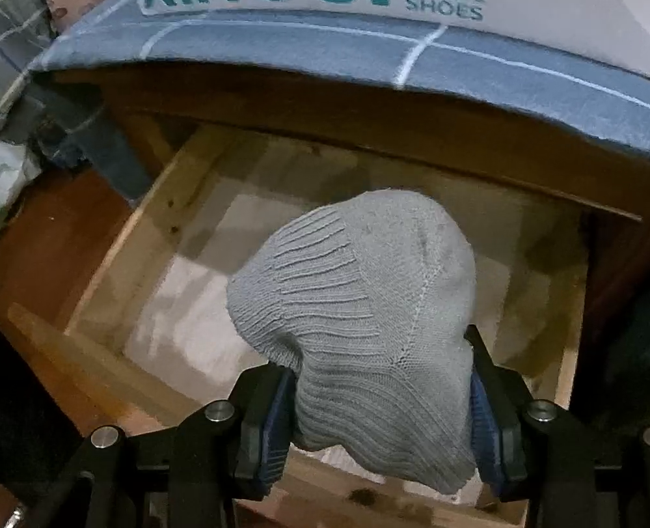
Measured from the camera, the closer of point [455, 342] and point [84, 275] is point [455, 342].
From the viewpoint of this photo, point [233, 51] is 143 mm away.
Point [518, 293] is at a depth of 304 mm.
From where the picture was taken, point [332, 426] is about 93 mm away.
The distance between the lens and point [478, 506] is 233 mm.
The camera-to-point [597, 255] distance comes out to 232 mm.
